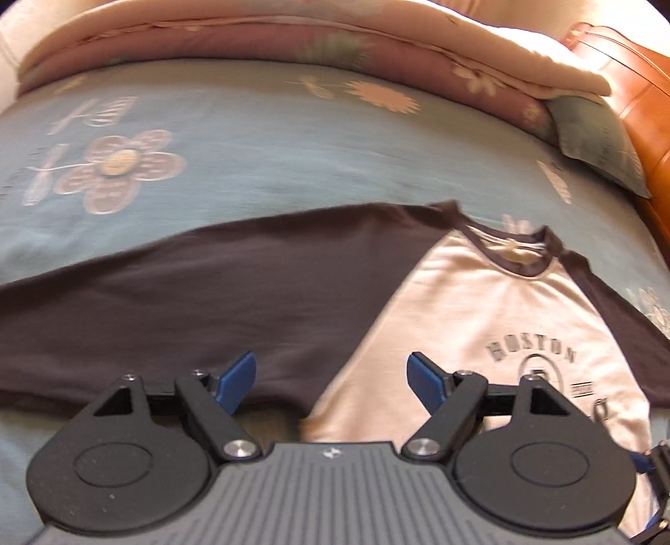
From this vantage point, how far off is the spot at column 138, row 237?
Approx. 9.4 inches.
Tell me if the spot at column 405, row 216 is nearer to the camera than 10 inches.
No.
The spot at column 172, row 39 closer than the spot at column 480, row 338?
No.
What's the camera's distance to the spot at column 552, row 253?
Approx. 12.8 inches.
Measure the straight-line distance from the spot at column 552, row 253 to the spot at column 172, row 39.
Approx. 34.0 inches.
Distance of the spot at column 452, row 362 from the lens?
Approx. 9.0 inches.
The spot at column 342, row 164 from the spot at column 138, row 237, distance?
Approx. 9.3 inches.
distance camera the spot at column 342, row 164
Approx. 13.7 inches.
